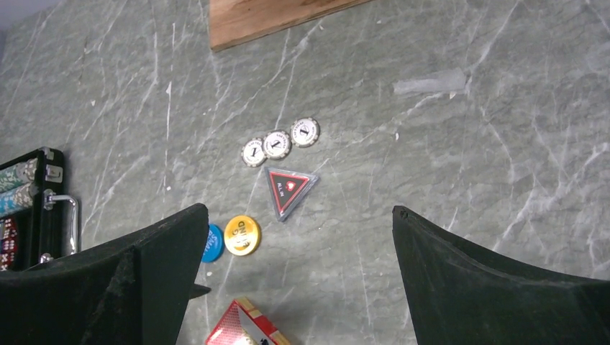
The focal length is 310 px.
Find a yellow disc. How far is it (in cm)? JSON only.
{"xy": [242, 230], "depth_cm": 39.3}
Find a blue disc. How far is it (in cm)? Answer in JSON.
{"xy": [214, 244], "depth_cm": 40.3}
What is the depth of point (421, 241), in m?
0.106
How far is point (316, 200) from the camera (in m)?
0.373
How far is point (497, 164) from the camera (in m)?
0.312
